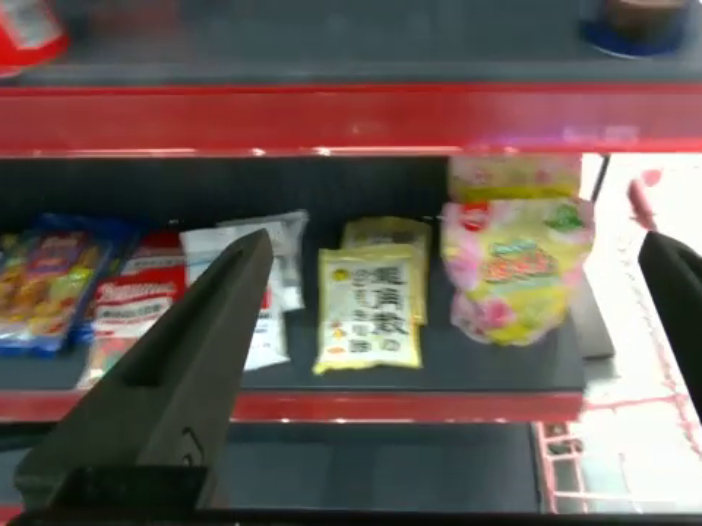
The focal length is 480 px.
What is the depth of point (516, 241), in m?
0.528
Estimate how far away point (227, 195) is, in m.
0.726
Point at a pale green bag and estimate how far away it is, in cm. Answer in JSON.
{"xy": [514, 271], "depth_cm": 54.3}
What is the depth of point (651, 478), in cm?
100.4
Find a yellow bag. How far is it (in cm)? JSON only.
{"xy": [372, 310], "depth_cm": 62.8}
